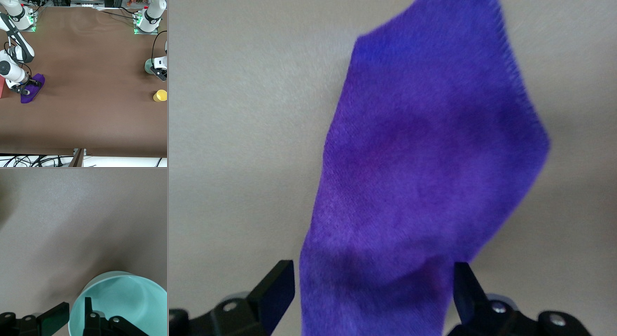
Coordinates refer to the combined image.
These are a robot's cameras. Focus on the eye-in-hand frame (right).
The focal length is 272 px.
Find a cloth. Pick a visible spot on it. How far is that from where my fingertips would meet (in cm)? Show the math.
Where the fingertips would meet: pixel (376, 267), depth ≈ 16.4 cm
Cloth: pixel (429, 174), depth ≈ 15.2 cm
Ahead = object depth - fingertip depth = 15.2 - 16.4 = -1.2 cm
Right of the fingertips ≈ 3.0 cm
Down from the fingertips ≈ -5.7 cm
Distance = sqrt(ahead^2 + right^2 + down^2) = sqrt((-1.2)^2 + 3.0^2 + (-5.7)^2) = 6.6 cm
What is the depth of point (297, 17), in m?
0.149
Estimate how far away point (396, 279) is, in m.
0.157
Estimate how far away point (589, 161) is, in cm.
15.7
